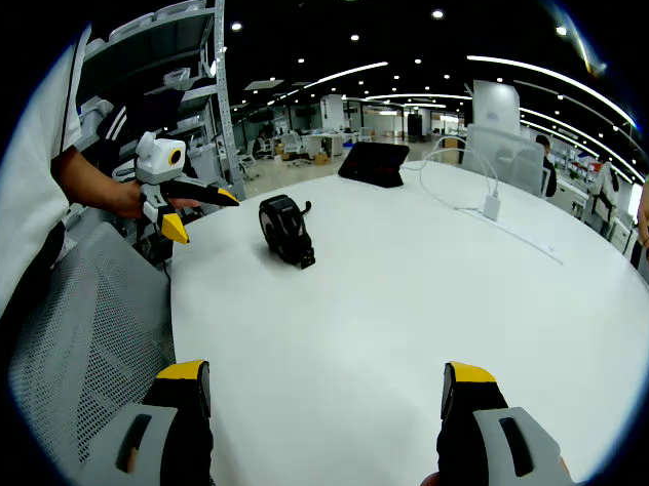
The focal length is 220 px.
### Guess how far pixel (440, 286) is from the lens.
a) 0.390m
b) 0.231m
b)

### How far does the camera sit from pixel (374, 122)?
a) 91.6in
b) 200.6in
b)

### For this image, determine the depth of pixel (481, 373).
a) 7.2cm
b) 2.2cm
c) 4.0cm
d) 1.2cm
a)

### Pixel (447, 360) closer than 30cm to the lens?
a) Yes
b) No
a)

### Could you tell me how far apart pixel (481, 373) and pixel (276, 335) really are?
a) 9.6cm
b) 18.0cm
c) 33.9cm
b)

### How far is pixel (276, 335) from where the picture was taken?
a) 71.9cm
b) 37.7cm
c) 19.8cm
c)

